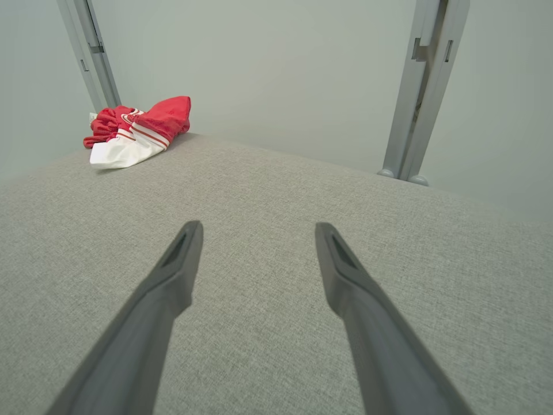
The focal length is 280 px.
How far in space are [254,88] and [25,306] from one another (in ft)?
2.19

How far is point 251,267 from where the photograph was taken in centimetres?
24.4

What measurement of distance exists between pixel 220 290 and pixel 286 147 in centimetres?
60.7

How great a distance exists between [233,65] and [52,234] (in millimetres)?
611

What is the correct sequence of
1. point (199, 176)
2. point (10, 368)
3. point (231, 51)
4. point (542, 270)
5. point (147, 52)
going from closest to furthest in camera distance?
point (10, 368)
point (542, 270)
point (199, 176)
point (231, 51)
point (147, 52)

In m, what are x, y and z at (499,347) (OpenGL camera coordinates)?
(0.142, -0.089, -0.191)

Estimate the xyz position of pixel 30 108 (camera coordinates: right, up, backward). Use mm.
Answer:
(-726, 294, -754)

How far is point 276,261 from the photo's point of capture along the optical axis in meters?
0.25

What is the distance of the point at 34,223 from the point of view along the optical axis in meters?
0.30

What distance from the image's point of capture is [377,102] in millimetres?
616

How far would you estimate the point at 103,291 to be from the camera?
22.8cm

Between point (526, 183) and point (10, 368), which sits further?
point (526, 183)

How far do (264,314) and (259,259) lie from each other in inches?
2.15

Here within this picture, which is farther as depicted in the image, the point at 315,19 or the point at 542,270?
the point at 315,19

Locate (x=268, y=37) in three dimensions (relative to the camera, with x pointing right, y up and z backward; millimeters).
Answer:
(-18, 394, -651)

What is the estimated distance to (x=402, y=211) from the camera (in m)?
0.32

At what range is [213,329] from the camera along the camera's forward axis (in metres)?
0.20

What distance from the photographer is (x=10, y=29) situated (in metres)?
0.66

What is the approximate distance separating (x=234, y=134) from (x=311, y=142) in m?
0.24

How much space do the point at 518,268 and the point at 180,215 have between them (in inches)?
12.37

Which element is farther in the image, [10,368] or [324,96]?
[324,96]

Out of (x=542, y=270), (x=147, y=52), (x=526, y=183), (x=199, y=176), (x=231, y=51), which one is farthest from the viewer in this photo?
(x=147, y=52)

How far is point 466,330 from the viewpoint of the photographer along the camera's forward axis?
0.20m
